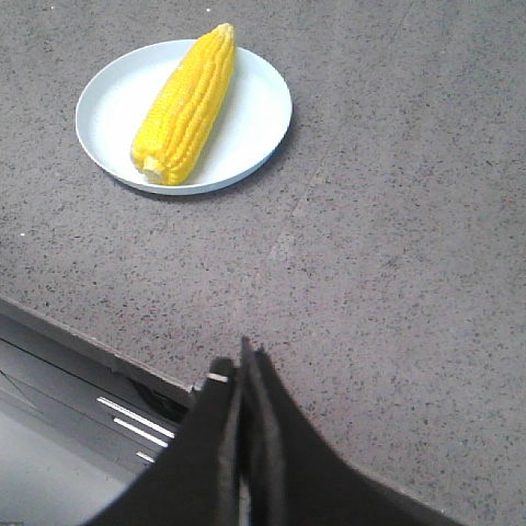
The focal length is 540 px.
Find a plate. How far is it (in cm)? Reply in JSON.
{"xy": [113, 104], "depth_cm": 48.4}
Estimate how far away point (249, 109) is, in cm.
47.9
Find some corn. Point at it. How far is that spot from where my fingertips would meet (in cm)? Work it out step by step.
Where the fingertips would meet: at (247, 398), depth ≈ 11.7 cm
Corn: at (174, 130), depth ≈ 40.6 cm
Ahead = object depth − fingertip depth = 40.6 − 11.7 = 28.9 cm
Right of the fingertips ≈ -4.7 cm
Down from the fingertips ≈ -12.2 cm
Straight-line distance = √(ahead² + right² + down²) = √(28.9² + (-4.7)² + (-12.2)²) = 31.7 cm
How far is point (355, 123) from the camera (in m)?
0.47
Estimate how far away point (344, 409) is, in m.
0.33
